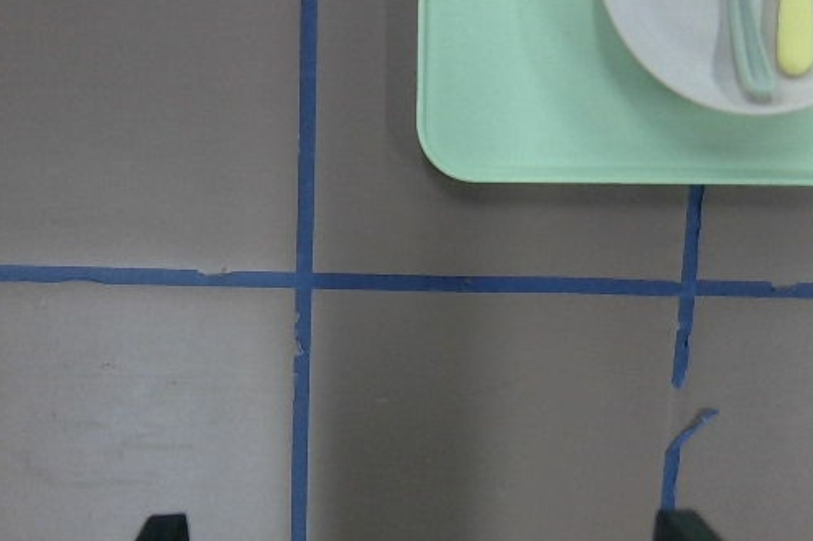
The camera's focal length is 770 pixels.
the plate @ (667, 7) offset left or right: 16 centimeters to the right
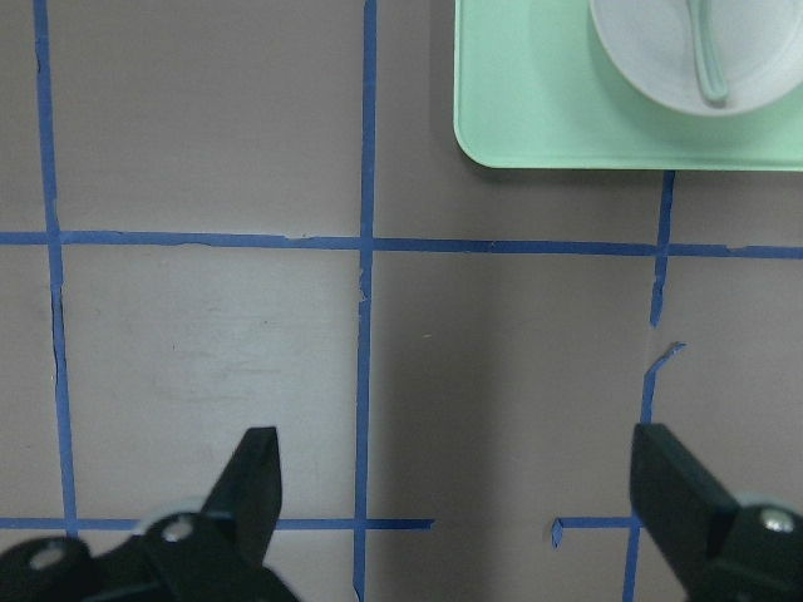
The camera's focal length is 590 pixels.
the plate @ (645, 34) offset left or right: 15 centimeters to the right
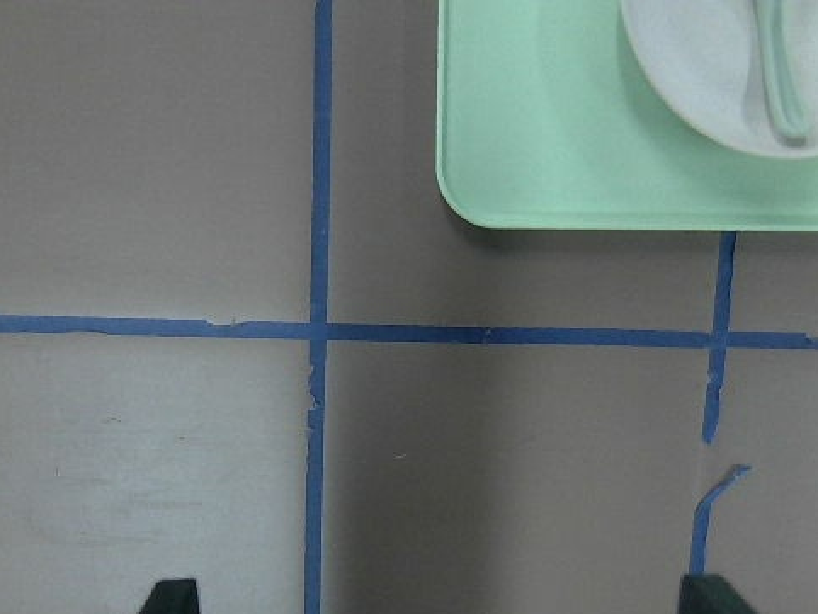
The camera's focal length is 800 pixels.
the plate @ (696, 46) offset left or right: 16 centimeters to the right
